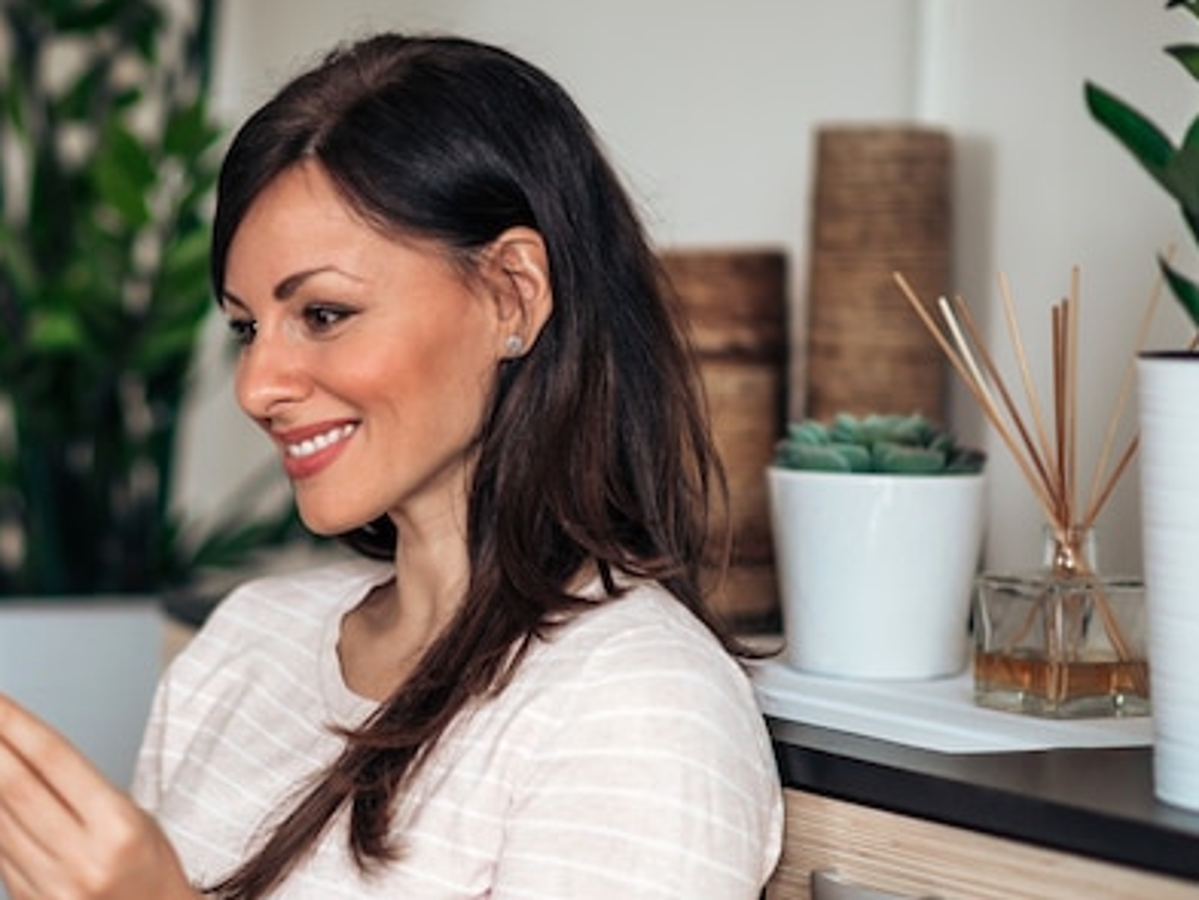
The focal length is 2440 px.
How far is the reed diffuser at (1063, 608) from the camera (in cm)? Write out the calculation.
Edge pixels: (1001, 276), (1088, 716)
Actual size ≈ 30.2 cm
Size in pixels = √((1088 - 1001)² + (716 - 276)²) = 449 px
Depth = focal length × actual size / size in pixels = 2440 × 30.2 / 449 = 164.1 cm
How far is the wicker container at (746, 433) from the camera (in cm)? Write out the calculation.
Edge pixels: (724, 248), (755, 632)
Actual size ≈ 34.3 cm
Size in pixels = √((755 - 724)² + (632 - 248)²) = 385 px
Depth = focal length × actual size / size in pixels = 2440 × 34.3 / 385 = 217.4 cm
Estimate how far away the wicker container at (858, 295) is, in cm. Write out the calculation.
Edge pixels: (884, 124), (874, 413)
Actual size ≈ 25.1 cm
Size in pixels = √((884 - 874)² + (413 - 124)²) = 289 px
Depth = focal length × actual size / size in pixels = 2440 × 25.1 / 289 = 211.9 cm
